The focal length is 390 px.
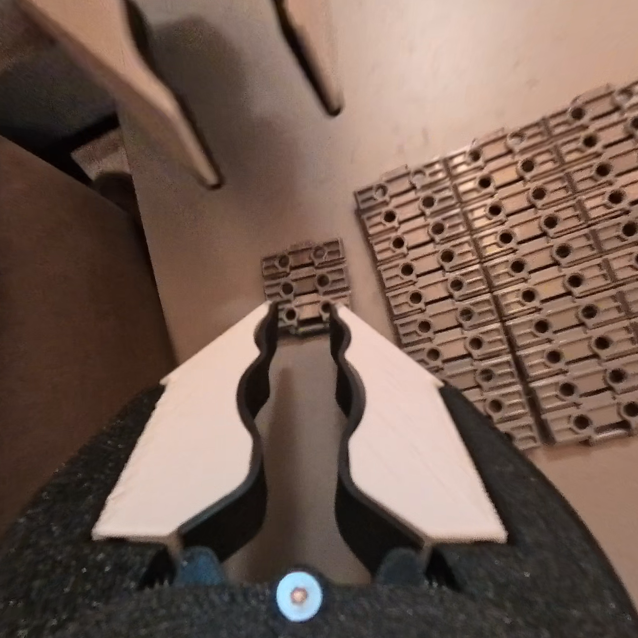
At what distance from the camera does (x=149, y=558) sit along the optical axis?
5.6 cm

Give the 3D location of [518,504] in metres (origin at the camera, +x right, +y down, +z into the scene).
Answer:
(0.034, 0.032, 0.067)

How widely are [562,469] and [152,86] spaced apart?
0.184 m

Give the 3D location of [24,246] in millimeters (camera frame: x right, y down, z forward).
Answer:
(-141, -34, 187)

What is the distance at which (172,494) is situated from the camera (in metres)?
0.067

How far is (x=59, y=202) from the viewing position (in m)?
0.205

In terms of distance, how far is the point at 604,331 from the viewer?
143 mm

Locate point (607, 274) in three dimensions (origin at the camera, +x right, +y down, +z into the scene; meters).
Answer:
(0.103, -0.015, 0.146)

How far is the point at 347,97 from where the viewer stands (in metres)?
0.191

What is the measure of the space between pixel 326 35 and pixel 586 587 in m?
0.141

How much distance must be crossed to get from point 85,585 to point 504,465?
0.239ft

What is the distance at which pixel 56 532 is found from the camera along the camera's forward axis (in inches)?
2.35

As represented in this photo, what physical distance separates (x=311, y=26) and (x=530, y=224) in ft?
0.337

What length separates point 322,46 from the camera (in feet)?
0.394

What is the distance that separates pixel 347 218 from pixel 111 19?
0.105 metres

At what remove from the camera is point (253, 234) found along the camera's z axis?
0.190 metres

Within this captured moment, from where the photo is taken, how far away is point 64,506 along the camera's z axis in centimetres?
6.4
